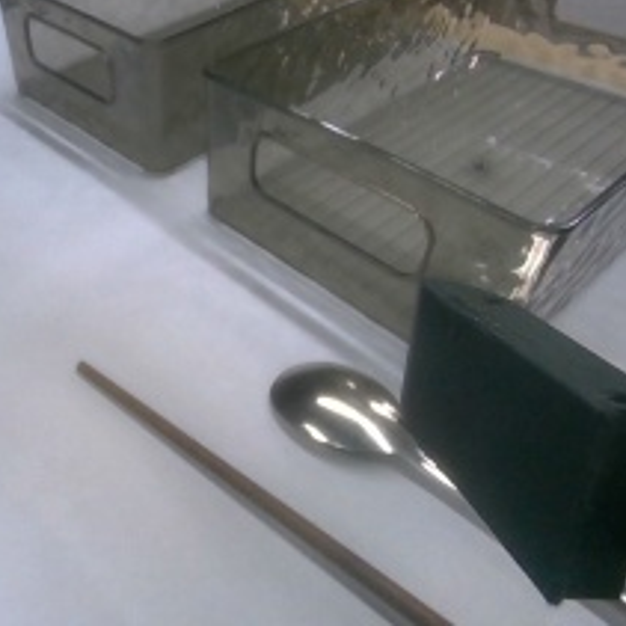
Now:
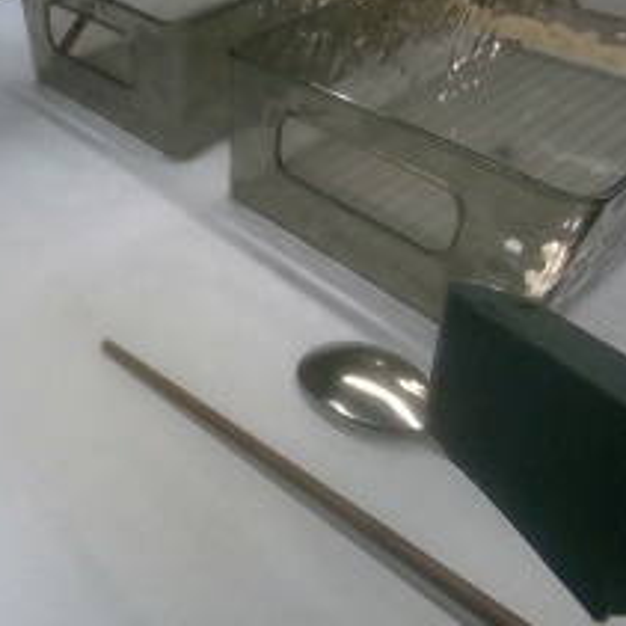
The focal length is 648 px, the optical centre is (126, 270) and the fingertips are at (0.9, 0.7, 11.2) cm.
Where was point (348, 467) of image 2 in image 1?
[316, 491]
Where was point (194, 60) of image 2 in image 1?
[171, 77]
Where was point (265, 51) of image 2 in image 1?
[241, 70]
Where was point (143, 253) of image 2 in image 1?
[121, 272]
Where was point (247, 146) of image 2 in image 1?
[223, 164]
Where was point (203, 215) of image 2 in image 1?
[181, 232]
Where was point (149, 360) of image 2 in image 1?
[124, 383]
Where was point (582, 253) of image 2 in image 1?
[550, 278]
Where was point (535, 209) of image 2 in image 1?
[501, 235]
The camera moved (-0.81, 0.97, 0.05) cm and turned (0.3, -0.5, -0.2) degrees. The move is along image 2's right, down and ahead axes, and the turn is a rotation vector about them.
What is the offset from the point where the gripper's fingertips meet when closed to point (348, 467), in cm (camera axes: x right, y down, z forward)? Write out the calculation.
Same point in image 1: (316, 491)
Lens distortion: small
Corrected for the turn = (316, 491) rotated by (-0.3, 0.5, 0.2) degrees = (322, 496)
Parallax in y = 496 - 467 = 29 px
Pixels from centre = 496 - 270 = 226 px
Depth = (focal length × move down - pixels from centre × move ahead) / parallax = (648 × 0.97 - 226 × 0.05) / 29 = (628.56 - 11.3) / 29 = 617.26 / 29 = 21.3 cm
Right of the camera = (x - centre x) × depth / focal length = (348 - 126) × 21.3 / 648 = 7.3 cm
Down from the camera = (y - centre y) × depth / focal length = (467 - 270) × 21.3 / 648 = 6.5 cm
From the fingertips = (right, down, depth) - fingertips = (7.3, 6.5, 21.3) - (0.9, 0.7, 11.2) = (6.4, 5.8, 10.1) cm
Would the fingertips close on that exact spot? no
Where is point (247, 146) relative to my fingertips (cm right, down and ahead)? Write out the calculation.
Same point in image 1: (223, 164)
Lens distortion: small
Corrected for the turn = (223, 164) rotated by (-0.3, 0.5, 0.2) degrees = (229, 168)
Parallax in y = 168 - 146 = 22 px
Pixels from centre = 168 - 270 = -102 px
Depth = (focal length × move down - pixels from centre × move ahead) / parallax = (648 × 0.97 - (-102) × 0.05) / 22 = (628.56 - (-5.1)) / 22 = 633.66 / 22 = 28.8 cm
Right of the camera = (x - centre x) × depth / focal length = (247 - 126) × 28.8 / 648 = 5.4 cm
Down from the camera = (y - centre y) × depth / focal length = (146 - 270) × 28.8 / 648 = -5.5 cm
From the fingertips = (right, down, depth) - fingertips = (5.4, -5.5, 28.8) - (0.9, 0.7, 11.2) = (4.5, -6.2, 17.6) cm
Would the fingertips close on that exact spot? no
